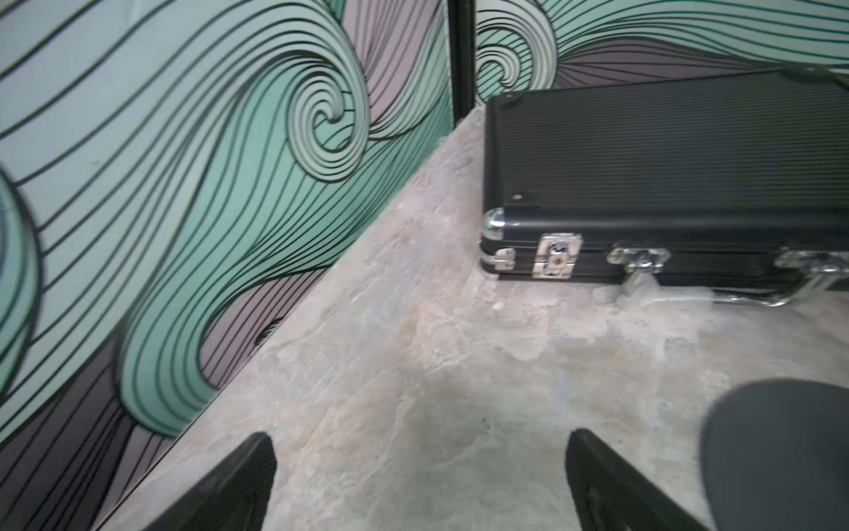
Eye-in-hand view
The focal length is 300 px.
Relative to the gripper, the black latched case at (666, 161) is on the right.
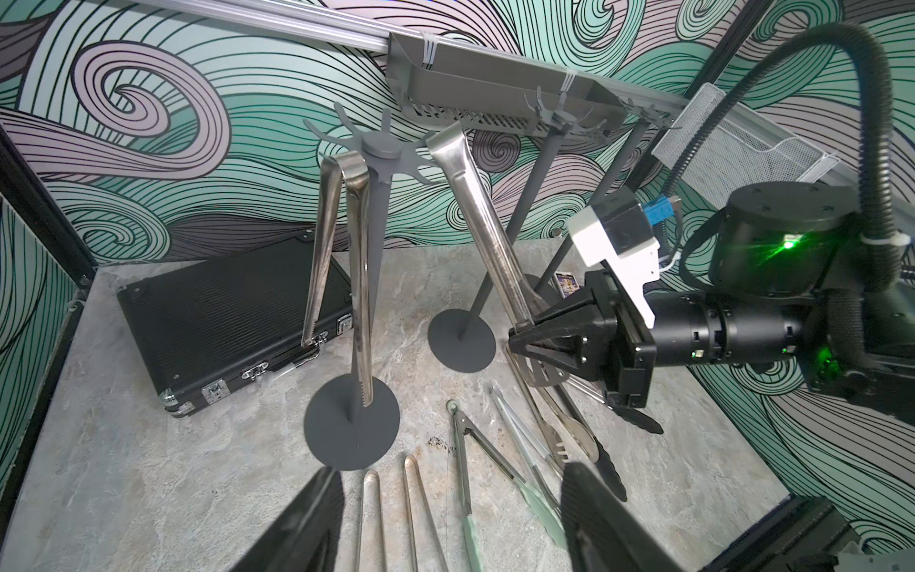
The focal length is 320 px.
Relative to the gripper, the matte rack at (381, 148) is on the left.
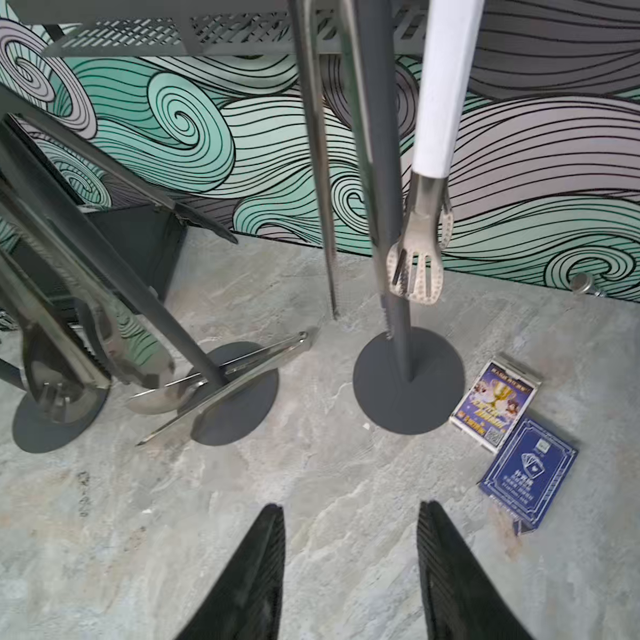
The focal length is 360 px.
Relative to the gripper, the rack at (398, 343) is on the right.
